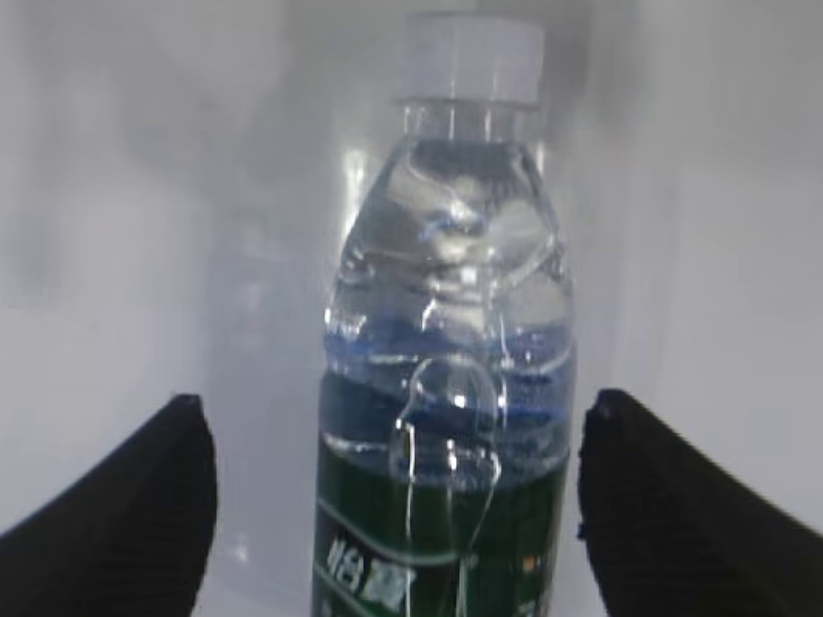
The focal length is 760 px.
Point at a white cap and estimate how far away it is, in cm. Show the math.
Pixel: (461, 56)
Edges: (470, 100), (474, 15)
Apparent span = √((474 - 470)² + (100 - 15)²) = 85 px
Actual span ≈ 1.7 cm
Distance from the camera = focal length × actual span / apparent span = 760 × 1.7 / 85 = 15.2 cm
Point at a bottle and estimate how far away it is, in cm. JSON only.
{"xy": [447, 396], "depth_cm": 16.2}
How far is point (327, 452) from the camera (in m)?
0.177
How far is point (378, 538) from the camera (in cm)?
16.5
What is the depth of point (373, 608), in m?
0.168
